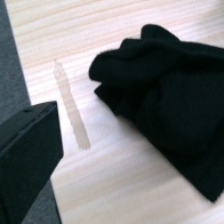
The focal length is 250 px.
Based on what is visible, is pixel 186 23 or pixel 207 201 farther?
pixel 186 23

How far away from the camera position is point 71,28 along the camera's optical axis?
0.253 metres

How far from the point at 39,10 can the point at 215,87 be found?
193 millimetres

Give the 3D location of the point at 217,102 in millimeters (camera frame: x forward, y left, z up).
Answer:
(166, -75, 7)

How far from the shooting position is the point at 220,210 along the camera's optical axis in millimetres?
177

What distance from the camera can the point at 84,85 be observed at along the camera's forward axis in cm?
22.9

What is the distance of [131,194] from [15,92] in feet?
2.851

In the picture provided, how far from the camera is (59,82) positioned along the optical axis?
23.3cm

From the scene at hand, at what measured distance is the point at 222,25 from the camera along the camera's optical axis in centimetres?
23.2

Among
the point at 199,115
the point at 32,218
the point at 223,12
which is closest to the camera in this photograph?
the point at 199,115

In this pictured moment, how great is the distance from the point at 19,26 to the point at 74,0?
0.060 metres

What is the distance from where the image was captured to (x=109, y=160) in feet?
0.666

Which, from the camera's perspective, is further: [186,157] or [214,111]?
[186,157]

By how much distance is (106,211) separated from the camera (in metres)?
0.190

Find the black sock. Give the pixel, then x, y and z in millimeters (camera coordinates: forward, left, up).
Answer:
(180, 102), at (164, -46, 7)

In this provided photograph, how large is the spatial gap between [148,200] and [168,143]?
0.165 ft

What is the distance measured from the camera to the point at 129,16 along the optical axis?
0.249 metres

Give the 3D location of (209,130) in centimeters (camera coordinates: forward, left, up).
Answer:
(16.4, -6.8, -1.3)
